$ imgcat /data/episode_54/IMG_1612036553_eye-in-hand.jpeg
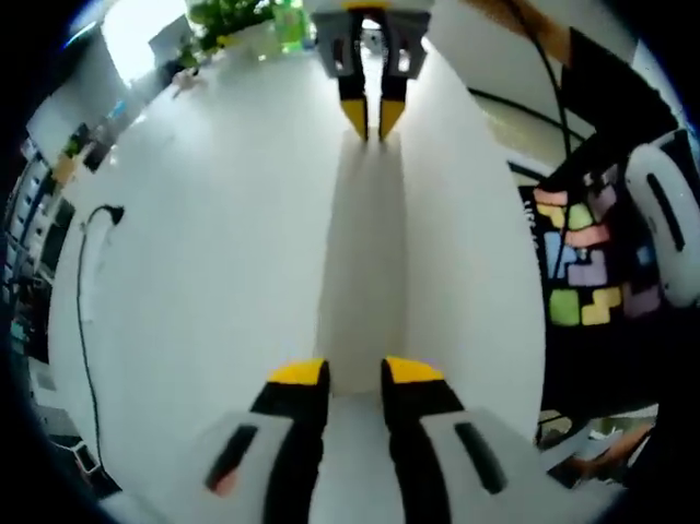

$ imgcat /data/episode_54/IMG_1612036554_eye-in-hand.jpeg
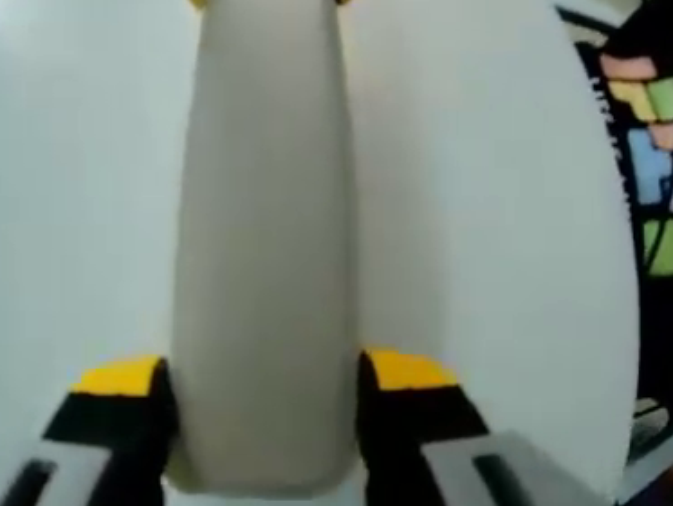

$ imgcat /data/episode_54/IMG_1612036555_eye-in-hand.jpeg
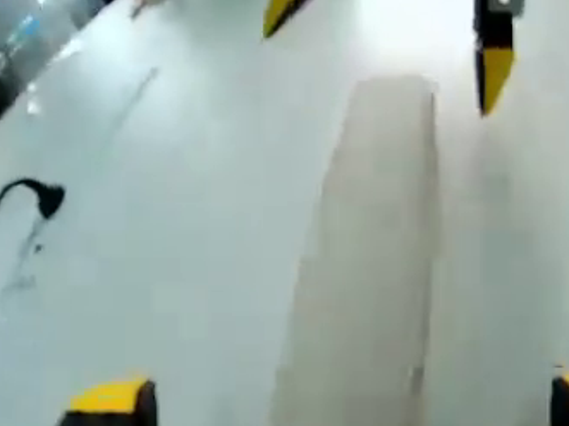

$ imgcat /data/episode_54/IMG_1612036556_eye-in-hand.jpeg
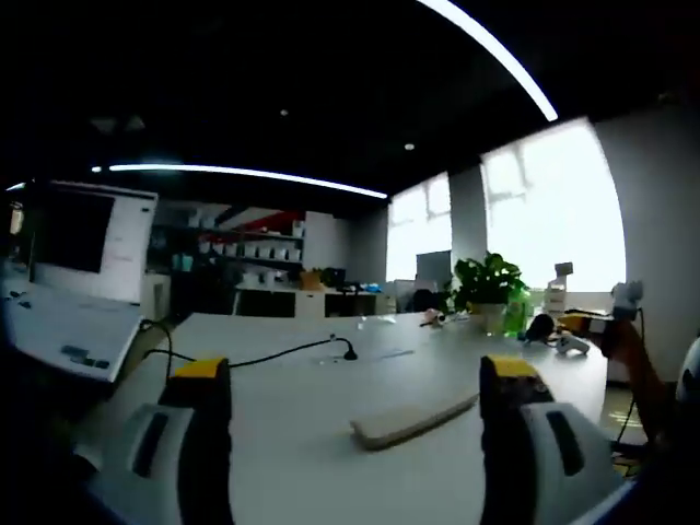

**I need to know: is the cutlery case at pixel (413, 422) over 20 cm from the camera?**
Yep

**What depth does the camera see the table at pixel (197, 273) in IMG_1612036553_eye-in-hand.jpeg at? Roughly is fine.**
18 cm from the camera.

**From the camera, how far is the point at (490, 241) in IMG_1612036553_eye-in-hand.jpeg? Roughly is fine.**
Maybe 18 cm.

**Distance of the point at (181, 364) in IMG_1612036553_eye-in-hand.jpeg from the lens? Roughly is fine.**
14 cm.

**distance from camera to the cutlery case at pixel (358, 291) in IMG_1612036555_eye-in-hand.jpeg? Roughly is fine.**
Estimated at 15 cm.

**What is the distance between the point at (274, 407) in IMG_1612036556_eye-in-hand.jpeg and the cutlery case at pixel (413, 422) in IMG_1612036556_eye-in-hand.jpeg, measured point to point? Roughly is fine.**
roughly 22 cm

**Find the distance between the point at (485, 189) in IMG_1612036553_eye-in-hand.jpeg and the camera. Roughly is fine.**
It's about 21 cm away.

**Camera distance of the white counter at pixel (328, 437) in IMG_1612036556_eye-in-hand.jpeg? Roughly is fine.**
It's 24 cm away.

